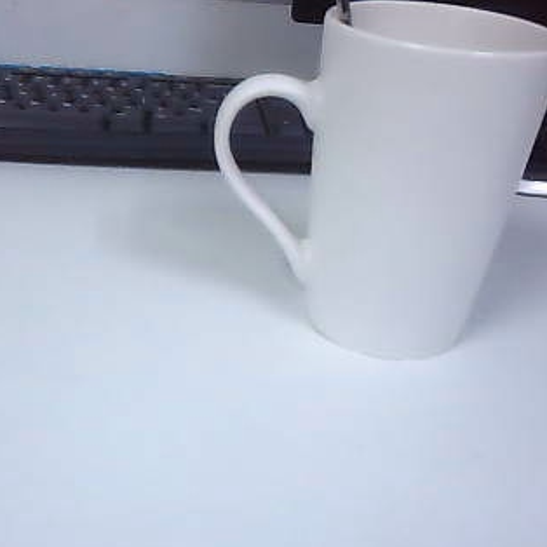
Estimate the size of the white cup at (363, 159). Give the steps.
Physical span: about 13.3 cm
Opposite edges: (308, 312), (421, 1)
Span in pixels = sqrt((421 - 308)^2 + (312 - 1)^2) = 331 px
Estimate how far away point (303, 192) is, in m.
0.463
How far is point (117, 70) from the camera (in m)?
0.580
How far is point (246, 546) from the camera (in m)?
0.235
